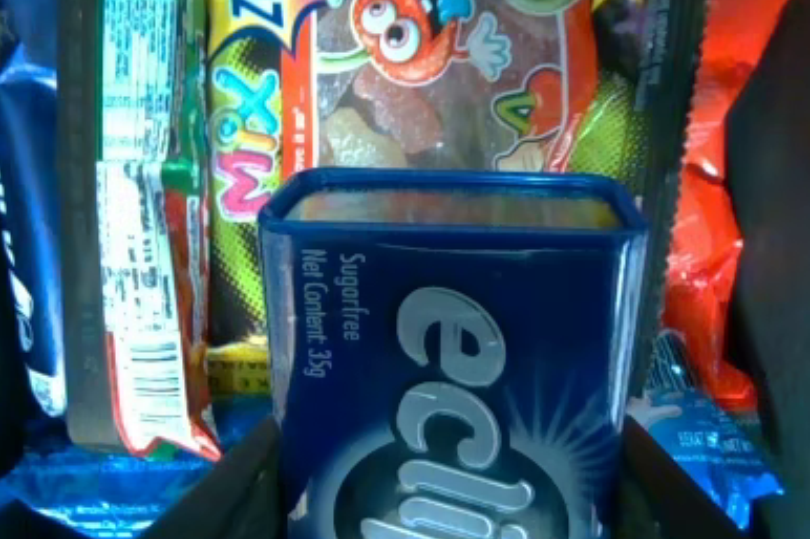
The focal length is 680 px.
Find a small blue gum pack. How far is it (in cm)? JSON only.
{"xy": [456, 275], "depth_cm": 6.8}
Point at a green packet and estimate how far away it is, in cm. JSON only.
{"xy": [133, 149], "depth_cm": 14.0}
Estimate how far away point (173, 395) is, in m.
0.147
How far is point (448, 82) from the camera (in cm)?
14.3
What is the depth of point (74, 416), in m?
0.152
